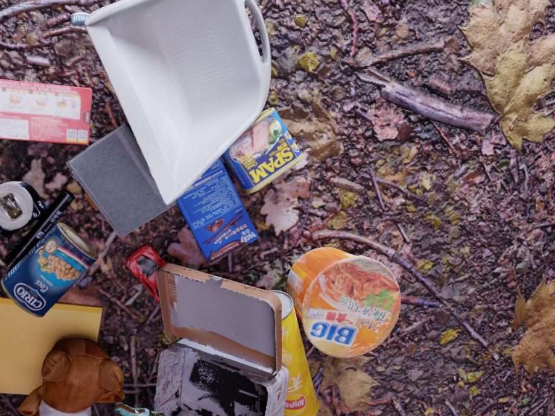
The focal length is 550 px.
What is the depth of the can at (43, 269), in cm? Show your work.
Endpoints: (82, 237), (16, 304)
Actual size ≈ 12.7 cm
Apparent size = sqrt((82 - 16)^2 + (304 - 237)^2) = 94 px
Distance = focal length * actual size / apparent size = 550 * 12.7 / 94 = 74.3 cm
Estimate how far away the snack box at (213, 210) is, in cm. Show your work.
Endpoints: (206, 170), (244, 246)
Actual size ≈ 12.4 cm
Apparent size = sqrt((244 - 206)^2 + (246 - 170)^2) = 85 px
Distance = focal length * actual size / apparent size = 550 * 12.4 / 85 = 80.2 cm
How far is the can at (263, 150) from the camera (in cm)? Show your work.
Endpoints: (231, 170), (288, 131)
Actual size ≈ 9.9 cm
Apparent size = sqrt((288 - 231)^2 + (170 - 131)^2) = 69 px
Distance = focal length * actual size / apparent size = 550 * 9.9 / 69 = 78.9 cm
